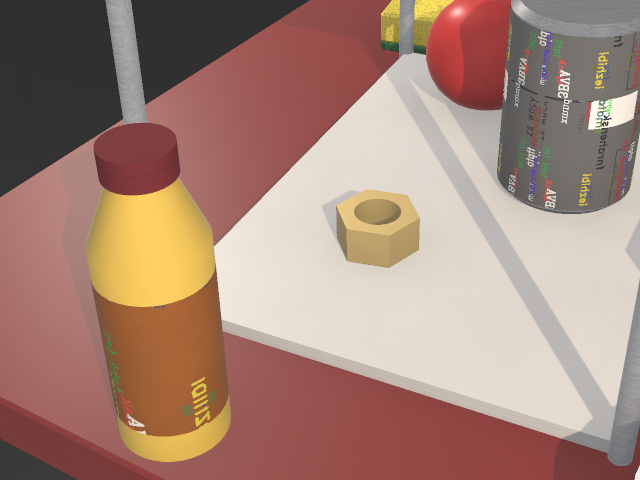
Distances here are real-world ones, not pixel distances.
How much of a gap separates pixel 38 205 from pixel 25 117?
2.069m

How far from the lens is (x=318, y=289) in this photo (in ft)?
1.734

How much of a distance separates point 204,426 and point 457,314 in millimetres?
138

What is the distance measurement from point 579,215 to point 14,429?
310mm

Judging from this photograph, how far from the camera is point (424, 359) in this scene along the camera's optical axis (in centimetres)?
48.4

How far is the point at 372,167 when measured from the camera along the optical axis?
62.2 centimetres

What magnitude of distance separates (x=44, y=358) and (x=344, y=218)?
0.162 meters

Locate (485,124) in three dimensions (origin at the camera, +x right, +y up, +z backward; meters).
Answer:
(0.102, 0.071, -0.660)

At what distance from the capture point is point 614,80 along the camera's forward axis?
52.8 centimetres

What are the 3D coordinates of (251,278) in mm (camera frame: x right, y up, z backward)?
(-35, -19, -537)

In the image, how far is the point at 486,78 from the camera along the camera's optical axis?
633mm

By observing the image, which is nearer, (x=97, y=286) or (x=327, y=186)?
(x=97, y=286)

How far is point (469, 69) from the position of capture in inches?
24.93

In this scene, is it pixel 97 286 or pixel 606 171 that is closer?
pixel 97 286

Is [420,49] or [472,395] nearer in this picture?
[472,395]

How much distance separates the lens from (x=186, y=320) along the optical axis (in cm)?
40.8

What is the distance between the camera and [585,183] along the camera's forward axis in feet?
1.840

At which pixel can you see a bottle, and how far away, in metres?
(157,298), 0.397 metres
